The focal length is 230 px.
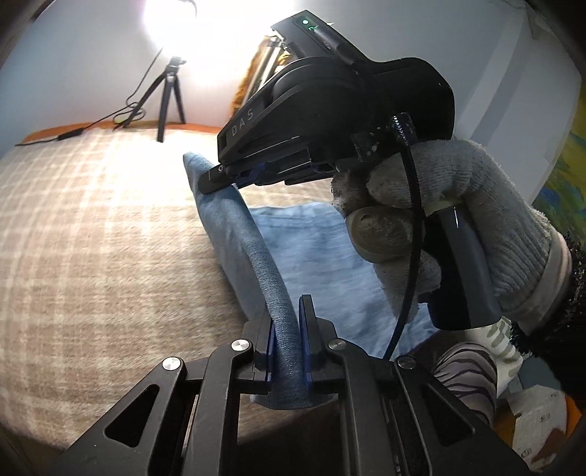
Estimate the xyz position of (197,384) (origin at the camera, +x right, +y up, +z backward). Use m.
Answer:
(-0.031, -0.047, -0.059)

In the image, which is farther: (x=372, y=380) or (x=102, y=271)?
(x=102, y=271)

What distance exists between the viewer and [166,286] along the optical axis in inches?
7.70

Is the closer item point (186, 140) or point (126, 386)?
point (126, 386)

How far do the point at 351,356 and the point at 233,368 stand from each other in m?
0.04

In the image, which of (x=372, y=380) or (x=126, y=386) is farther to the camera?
(x=126, y=386)

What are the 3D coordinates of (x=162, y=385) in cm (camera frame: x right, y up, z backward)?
(-3.9, -4.3, -5.0)

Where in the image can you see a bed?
[91, 238]

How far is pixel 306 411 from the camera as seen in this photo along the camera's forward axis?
17.5 cm

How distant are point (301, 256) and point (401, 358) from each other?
23.7 centimetres

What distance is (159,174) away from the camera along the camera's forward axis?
305 millimetres

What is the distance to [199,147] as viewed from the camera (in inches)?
16.67

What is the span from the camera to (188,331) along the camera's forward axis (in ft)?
0.57

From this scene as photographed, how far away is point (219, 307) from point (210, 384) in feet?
0.53

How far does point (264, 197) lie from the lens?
0.38m

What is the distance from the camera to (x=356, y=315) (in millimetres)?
264

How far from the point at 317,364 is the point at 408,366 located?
0.03 meters

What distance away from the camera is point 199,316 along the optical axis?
191mm
